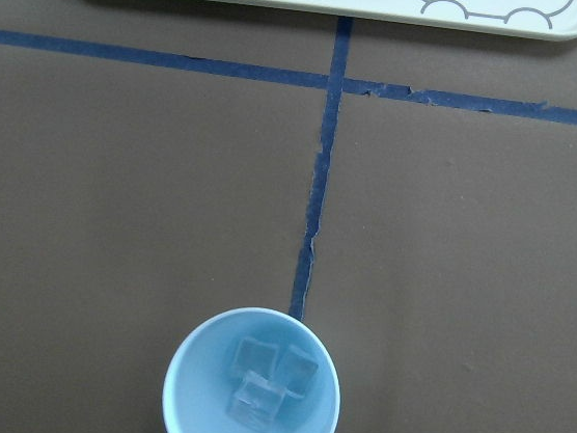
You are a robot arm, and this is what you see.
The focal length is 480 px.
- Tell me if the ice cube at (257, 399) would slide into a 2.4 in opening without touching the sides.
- yes
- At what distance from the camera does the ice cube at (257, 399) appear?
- ~27.9 cm
